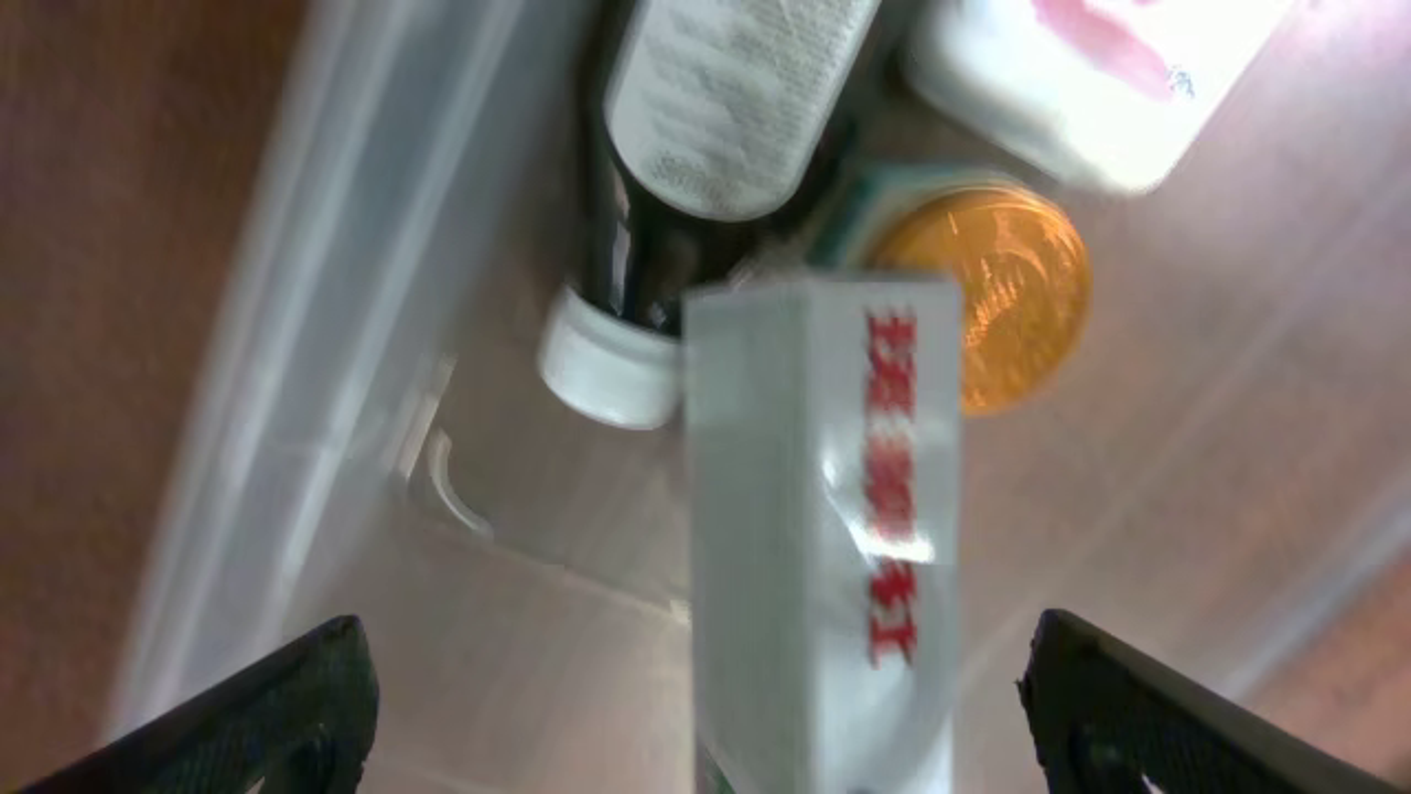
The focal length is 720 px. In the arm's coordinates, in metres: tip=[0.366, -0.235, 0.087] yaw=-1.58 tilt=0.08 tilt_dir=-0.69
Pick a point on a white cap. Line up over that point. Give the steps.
White cap: pixel (609, 365)
Going straight down, the gripper lands at: (686, 387)
Error right in the image ≈ -0.016 m
Error up in the image ≈ 0.020 m
Image right, in the arm's axes = (cos(yaw), sin(yaw)) = (cos(-1.58), sin(-1.58)) = (-0.009, -1.000)
Image up, in the arm's axes = (-sin(yaw), cos(yaw)) = (1.000, -0.009)
Move = error right × image right + error up × image up = -0.016 × (-0.009, -1.000) + 0.020 × (1.000, -0.009) = (0.020, 0.016) m
New position = tip + move = (0.366, -0.235) + (0.020, 0.016) = (0.386, -0.219) m
Length of the move = √(0.020² + 0.016²) = 0.026 m
Lined up to begin with (within 0.02 m)? 0.026 ≥ 0.02, so no
